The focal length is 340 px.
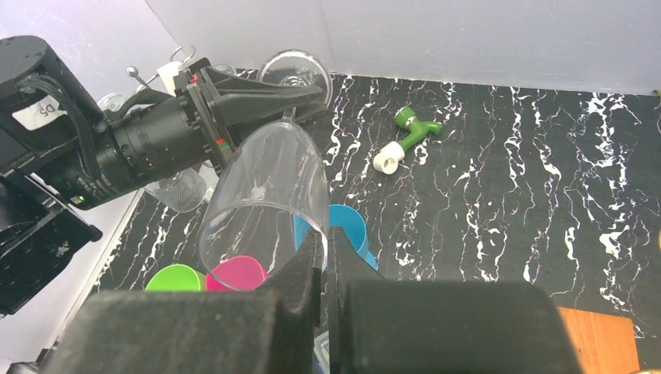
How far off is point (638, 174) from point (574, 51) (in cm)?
22.5

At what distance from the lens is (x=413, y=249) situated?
558 mm

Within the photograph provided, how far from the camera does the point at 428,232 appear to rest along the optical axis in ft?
1.853

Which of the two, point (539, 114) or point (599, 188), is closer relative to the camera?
point (599, 188)

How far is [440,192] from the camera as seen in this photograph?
59.1cm

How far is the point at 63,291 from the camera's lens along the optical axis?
67.0 cm

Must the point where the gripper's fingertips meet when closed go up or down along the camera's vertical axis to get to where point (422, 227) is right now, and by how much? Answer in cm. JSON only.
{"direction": "down", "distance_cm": 4.4}

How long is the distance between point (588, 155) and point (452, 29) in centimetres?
31.7

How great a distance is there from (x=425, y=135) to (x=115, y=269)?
25.91 inches

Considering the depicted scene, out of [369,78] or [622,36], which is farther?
[369,78]

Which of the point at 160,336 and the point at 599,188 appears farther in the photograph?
the point at 599,188

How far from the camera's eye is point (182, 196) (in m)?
0.506

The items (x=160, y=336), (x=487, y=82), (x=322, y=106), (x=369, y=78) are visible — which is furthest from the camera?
(x=369, y=78)

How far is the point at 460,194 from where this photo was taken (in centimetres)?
58.2

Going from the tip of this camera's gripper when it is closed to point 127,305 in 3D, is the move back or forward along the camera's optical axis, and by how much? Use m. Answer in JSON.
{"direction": "back", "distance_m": 0.116}

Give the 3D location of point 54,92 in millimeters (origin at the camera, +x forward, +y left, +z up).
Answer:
(196, 162, 58)

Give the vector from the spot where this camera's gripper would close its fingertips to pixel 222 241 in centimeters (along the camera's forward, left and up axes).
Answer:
(0.3, 4.7, -0.4)

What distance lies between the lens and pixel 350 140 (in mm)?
679

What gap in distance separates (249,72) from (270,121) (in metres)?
0.643

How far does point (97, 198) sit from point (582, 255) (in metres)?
0.612

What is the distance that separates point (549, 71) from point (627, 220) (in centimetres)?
28.7

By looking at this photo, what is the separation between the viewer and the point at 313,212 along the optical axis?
0.454ft

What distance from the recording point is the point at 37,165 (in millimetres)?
215

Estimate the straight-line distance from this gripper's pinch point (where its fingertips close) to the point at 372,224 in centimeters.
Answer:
45.1

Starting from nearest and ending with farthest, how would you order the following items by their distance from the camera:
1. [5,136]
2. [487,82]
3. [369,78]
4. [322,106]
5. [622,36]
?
[5,136], [322,106], [622,36], [487,82], [369,78]

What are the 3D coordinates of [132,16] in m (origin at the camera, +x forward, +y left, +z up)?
(0.713, 0.423, 0.371)

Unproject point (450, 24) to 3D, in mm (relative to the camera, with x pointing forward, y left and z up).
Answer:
(584, -209, 289)
